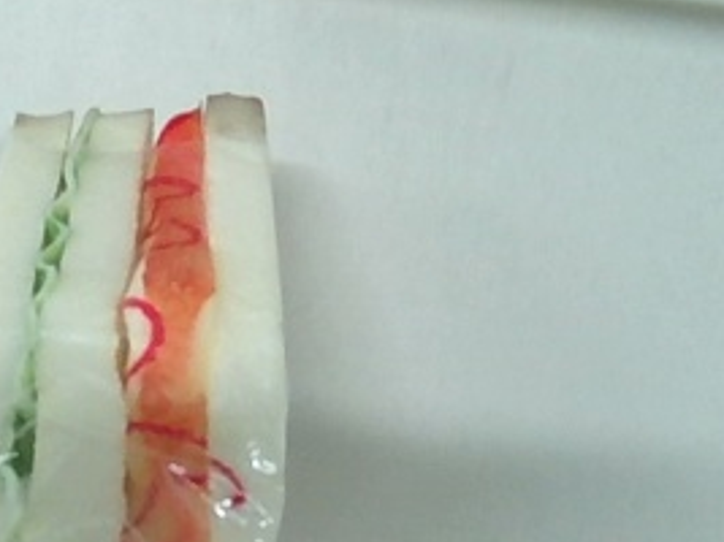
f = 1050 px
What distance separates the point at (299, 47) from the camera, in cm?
24.1 cm
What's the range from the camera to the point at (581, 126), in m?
0.254 m
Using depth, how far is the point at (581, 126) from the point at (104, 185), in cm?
12.8 cm
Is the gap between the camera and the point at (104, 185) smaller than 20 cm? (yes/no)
yes
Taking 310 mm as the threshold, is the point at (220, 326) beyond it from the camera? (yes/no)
no
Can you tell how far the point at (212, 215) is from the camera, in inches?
6.3 in
